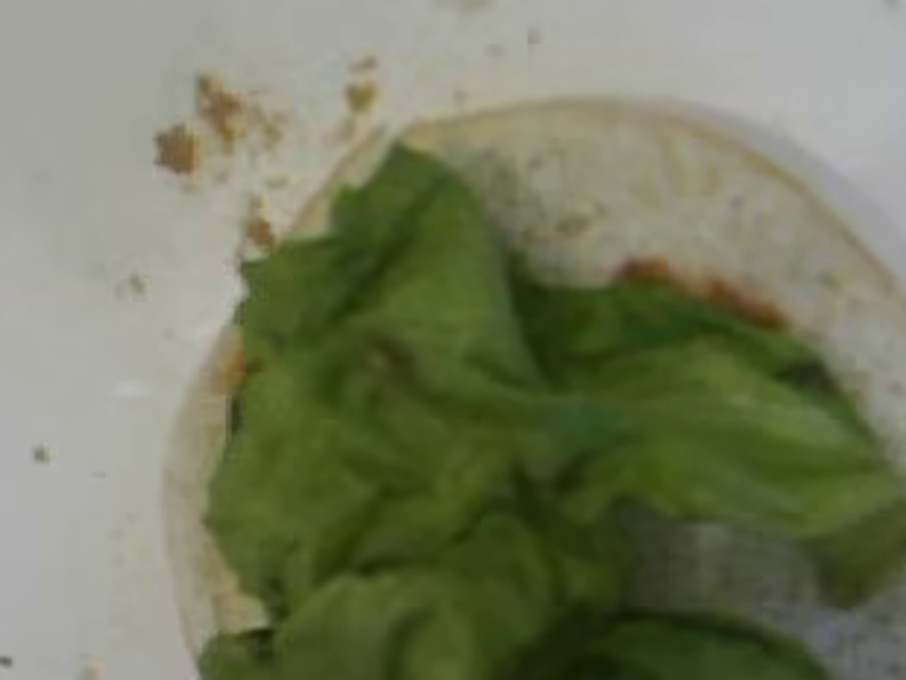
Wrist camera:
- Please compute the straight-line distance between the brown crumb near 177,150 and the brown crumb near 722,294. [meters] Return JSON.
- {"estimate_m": 0.065}
